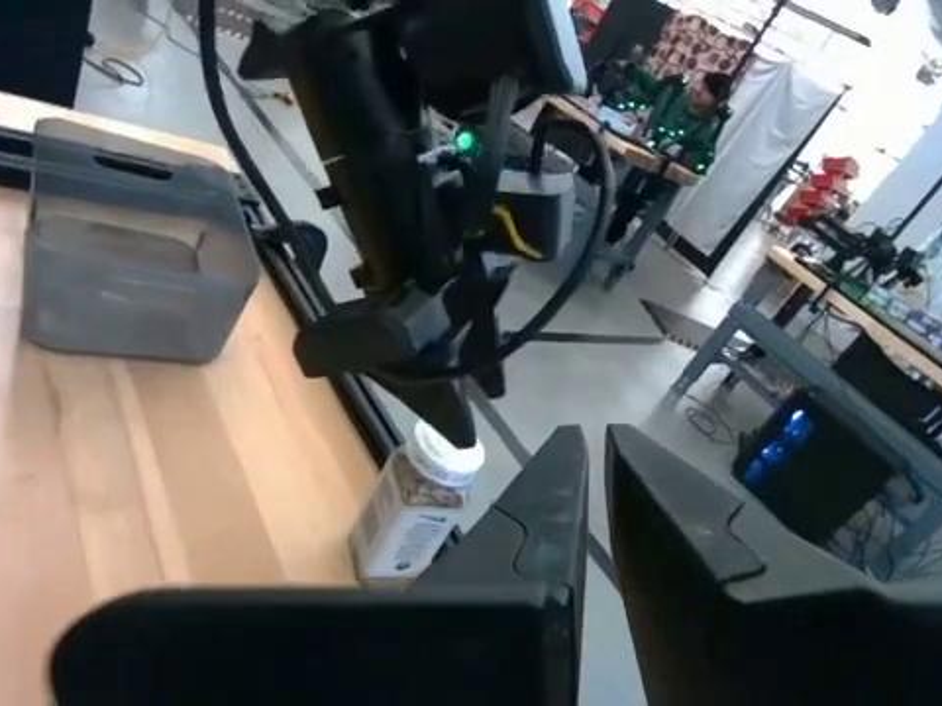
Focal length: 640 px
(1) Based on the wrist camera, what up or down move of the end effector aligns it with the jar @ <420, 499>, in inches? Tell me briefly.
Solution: About 6.0 inches down.
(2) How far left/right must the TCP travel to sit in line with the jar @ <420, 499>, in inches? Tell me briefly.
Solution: About 2.8 inches left, I think.
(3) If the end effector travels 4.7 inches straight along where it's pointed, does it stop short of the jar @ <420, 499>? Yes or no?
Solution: Yes
